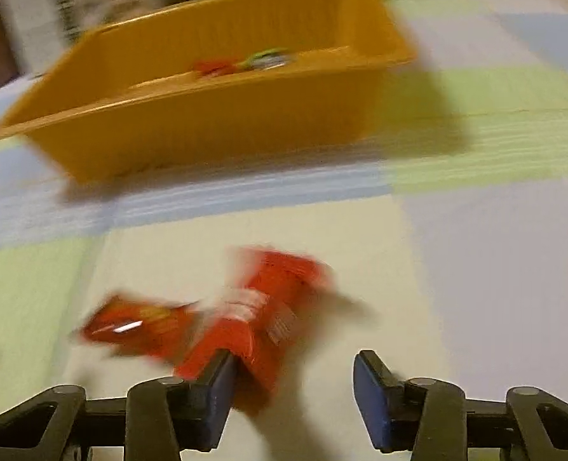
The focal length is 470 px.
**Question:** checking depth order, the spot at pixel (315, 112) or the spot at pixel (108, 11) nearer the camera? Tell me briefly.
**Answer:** Looks like the spot at pixel (315, 112).

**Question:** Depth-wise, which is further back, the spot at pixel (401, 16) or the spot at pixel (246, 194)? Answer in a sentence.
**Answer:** The spot at pixel (401, 16) is the more distant one.

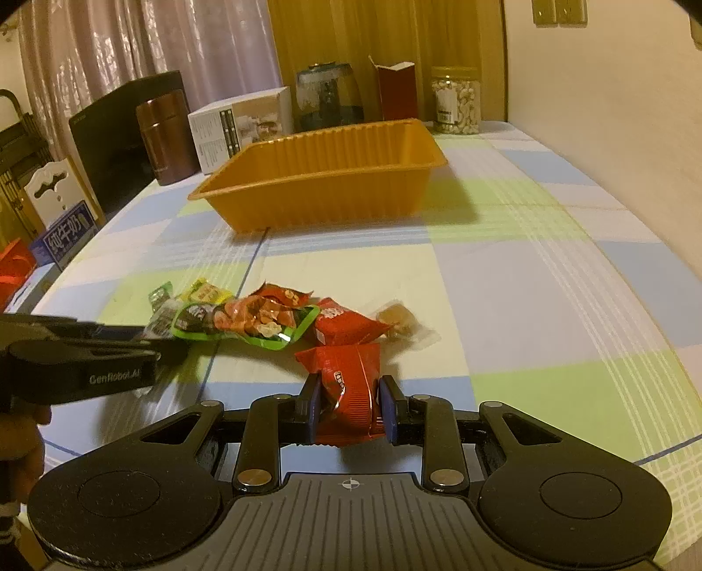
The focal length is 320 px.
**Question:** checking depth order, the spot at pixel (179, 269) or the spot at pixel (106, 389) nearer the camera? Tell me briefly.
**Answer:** Looks like the spot at pixel (106, 389).

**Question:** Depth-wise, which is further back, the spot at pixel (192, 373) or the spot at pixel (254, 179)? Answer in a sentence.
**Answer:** The spot at pixel (254, 179) is the more distant one.

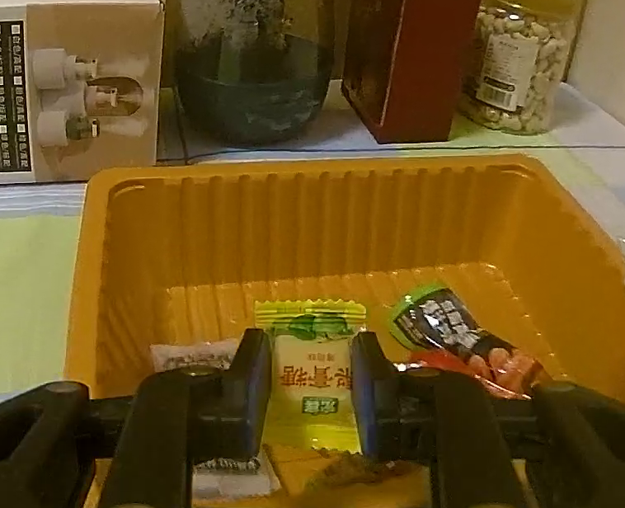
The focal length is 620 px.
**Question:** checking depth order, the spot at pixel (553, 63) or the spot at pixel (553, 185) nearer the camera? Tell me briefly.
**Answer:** Looks like the spot at pixel (553, 185).

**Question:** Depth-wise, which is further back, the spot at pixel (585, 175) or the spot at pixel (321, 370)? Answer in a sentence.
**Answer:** The spot at pixel (585, 175) is the more distant one.

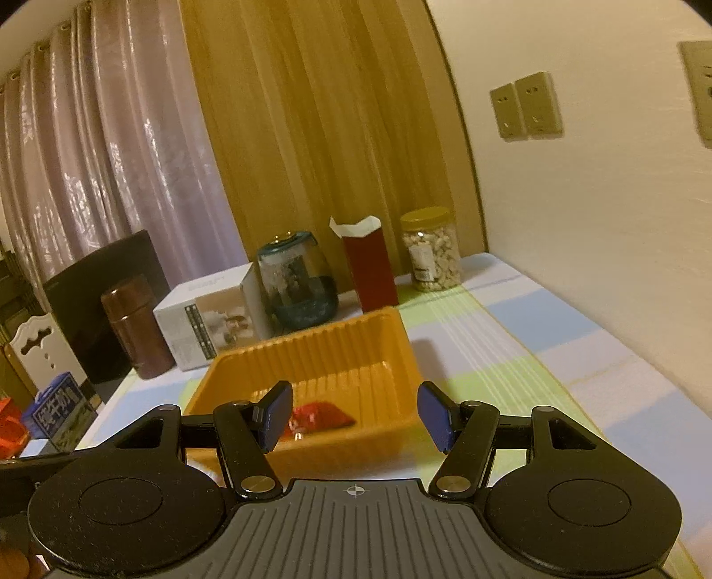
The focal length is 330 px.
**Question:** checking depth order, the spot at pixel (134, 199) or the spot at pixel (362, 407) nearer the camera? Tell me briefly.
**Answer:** Looks like the spot at pixel (362, 407).

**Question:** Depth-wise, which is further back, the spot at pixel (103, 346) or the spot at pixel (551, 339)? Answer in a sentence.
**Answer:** The spot at pixel (103, 346) is the more distant one.

